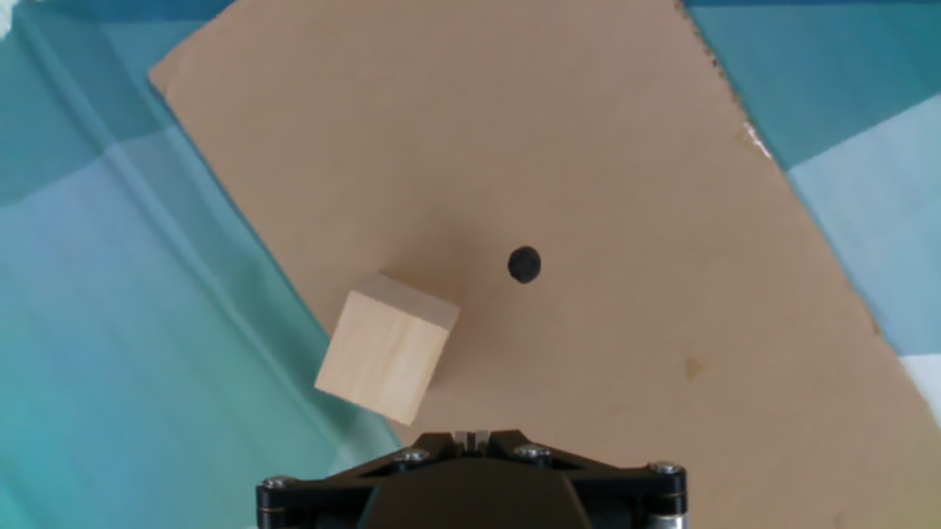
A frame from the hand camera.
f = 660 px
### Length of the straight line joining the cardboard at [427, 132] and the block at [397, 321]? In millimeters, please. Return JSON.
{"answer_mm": 118}

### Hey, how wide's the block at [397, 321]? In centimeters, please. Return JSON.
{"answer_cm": 5.8}

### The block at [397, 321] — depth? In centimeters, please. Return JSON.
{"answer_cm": 36.0}

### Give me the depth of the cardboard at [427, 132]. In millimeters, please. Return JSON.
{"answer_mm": 399}

